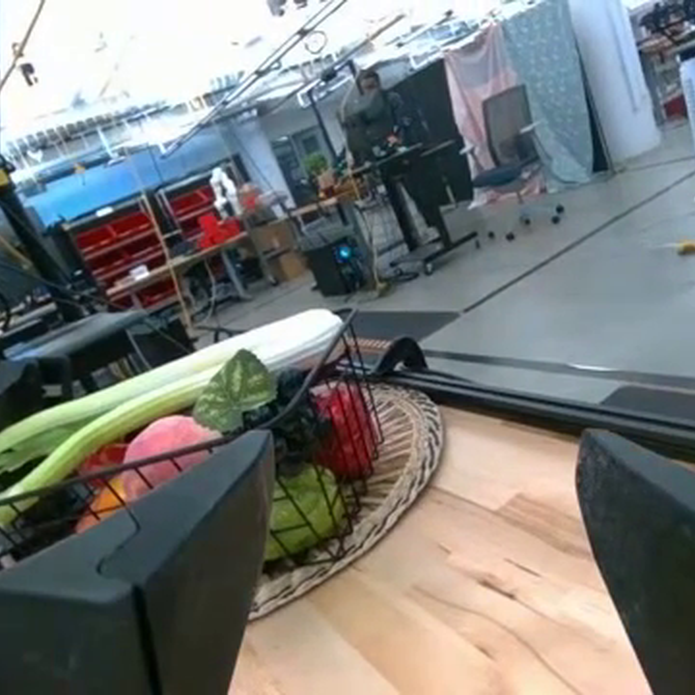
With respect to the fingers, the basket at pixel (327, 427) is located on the left.
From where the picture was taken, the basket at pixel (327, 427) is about 455 mm away.
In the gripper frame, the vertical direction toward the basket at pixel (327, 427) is down.
